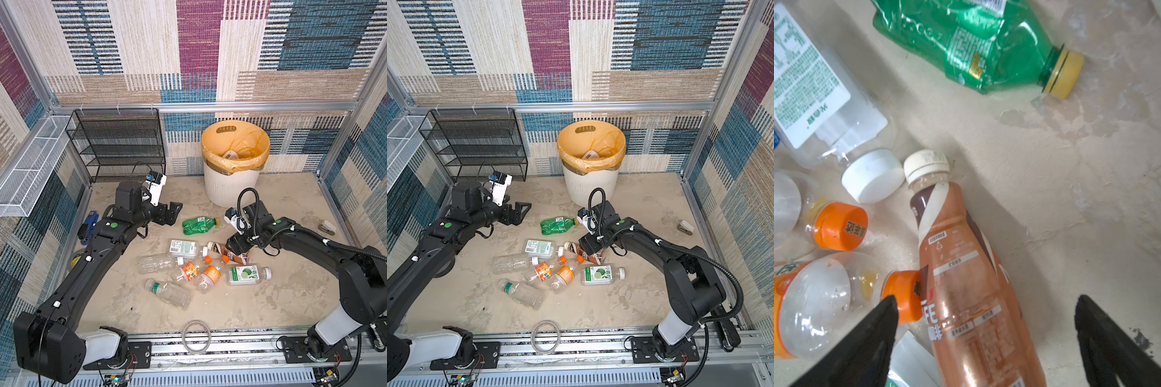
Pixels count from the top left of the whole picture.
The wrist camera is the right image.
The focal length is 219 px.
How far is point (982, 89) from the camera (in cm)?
16.6
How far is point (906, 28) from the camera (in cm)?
15.6
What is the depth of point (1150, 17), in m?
0.175
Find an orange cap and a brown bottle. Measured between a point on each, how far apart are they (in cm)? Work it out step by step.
Orange cap: pixel (904, 297), depth ≈ 13.6 cm
Brown bottle: pixel (966, 295), depth ≈ 12.1 cm
Gap in the image plane ≈ 4.1 cm
Depth gap = 13.6 - 12.1 = 1.5 cm
Straight-line distance = sqrt(gap in the image plane^2 + depth gap^2) = sqrt(4.1^2 + 1.5^2) = 4.4 cm
